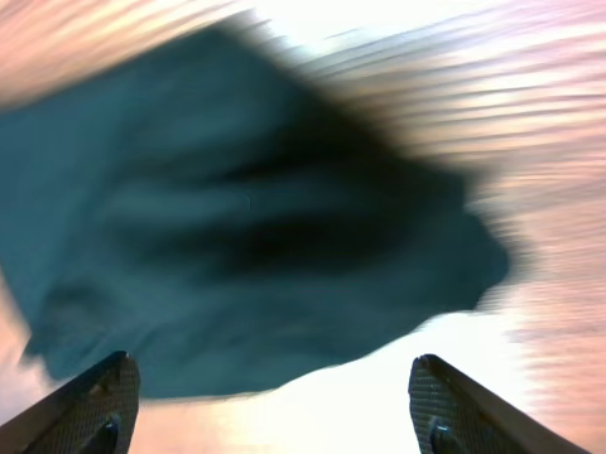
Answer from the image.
<question>Report the depth value at the surface at (514, 279). Use metres. Roughly is fine. Just the number.</question>
<answer>0.24</answer>
<question>Say the depth of the surface at (181, 270). Use metres. Roughly is fine. Just the number.</question>
<answer>0.27</answer>
<question>Let me know the depth of the surface at (313, 150). Use metres. Roughly is fine. Just the number.</question>
<answer>0.23</answer>
<question>Check: the surface at (282, 81) nearer than 0.1 meters to camera? Reply YES or NO.</question>
<answer>NO</answer>
